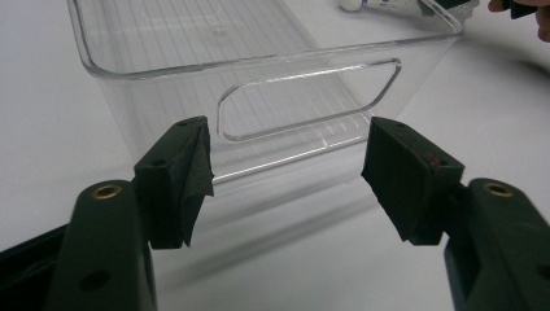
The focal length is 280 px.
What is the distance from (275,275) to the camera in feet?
0.434

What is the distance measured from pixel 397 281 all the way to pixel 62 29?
0.886 feet

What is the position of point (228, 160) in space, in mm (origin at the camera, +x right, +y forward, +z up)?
(-26, 160, -2)

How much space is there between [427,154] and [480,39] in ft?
1.044

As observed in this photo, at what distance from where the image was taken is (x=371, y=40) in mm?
265

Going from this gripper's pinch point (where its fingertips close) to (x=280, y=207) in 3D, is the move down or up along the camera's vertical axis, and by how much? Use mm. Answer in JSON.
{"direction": "down", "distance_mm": 33}

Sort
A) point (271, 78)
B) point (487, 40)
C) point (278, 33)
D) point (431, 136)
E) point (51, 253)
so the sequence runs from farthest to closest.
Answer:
point (487, 40), point (278, 33), point (431, 136), point (271, 78), point (51, 253)

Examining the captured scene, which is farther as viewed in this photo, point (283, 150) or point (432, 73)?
point (432, 73)

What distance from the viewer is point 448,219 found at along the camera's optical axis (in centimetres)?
7.9

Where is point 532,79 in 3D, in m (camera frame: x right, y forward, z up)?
(0.256, 0.279, 0.076)

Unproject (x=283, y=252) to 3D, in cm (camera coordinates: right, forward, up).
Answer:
(0.4, 13.9, -4.7)

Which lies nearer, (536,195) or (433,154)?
(433,154)

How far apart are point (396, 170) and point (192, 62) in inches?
6.45

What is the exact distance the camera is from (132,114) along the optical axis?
0.090 m

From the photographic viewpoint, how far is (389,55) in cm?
11.9

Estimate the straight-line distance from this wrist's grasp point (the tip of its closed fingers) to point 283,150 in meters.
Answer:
0.063

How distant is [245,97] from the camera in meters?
0.190

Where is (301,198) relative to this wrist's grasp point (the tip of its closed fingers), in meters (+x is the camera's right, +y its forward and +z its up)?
(0.010, 0.049, -0.028)

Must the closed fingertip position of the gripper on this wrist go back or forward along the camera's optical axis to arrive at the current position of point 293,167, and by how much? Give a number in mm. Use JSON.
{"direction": "forward", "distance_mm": 59}

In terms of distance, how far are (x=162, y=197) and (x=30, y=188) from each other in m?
0.105

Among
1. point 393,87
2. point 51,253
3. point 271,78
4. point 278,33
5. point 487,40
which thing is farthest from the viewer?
point 487,40

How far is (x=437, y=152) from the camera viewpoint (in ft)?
0.271

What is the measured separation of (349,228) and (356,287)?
0.029 metres

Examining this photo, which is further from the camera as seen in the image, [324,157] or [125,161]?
[324,157]

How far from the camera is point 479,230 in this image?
65 mm

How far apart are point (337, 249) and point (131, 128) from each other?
111 mm

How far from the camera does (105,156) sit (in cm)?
15.0
